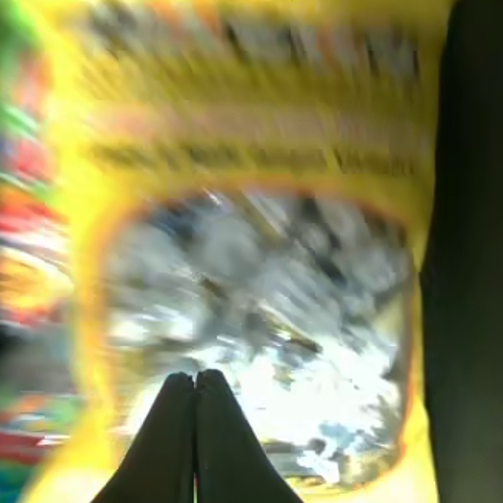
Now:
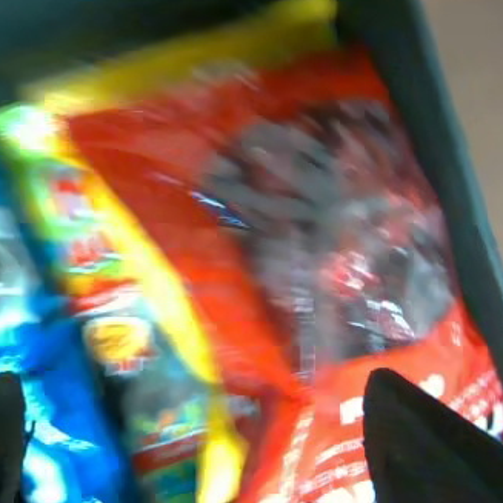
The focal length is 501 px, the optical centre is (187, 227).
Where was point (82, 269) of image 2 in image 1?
[14, 180]
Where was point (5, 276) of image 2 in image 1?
out of view
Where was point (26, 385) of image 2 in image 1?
out of view
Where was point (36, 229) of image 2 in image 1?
out of view
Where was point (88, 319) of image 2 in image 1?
out of view
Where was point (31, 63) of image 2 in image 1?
out of view
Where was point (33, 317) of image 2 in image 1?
out of view
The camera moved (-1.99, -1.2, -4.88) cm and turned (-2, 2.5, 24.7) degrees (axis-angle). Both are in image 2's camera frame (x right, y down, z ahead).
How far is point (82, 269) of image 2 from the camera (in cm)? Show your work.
In image 1: (14, 180)
Lens distortion: small
Corrected for the turn = (14, 180) rotated by (2, -2.5, -24.7) degrees = (-18, 245)
Parallax in x = -18 - 82 = -100 px
Pixels from centre = -18 - 187 = -205 px
Depth = (focal length × move right - pixels from centre × move ahead) / parallax = (501 × (-1.99) - (-205) × (-4.88)) / (-100) = (-996.99 - 1000.4) / (-100) = -1997.39 / (-100) = 20.0 cm
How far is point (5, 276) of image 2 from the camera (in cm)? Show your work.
In image 1: out of view, so can't triangulate
Depth ≈ 17.8 cm
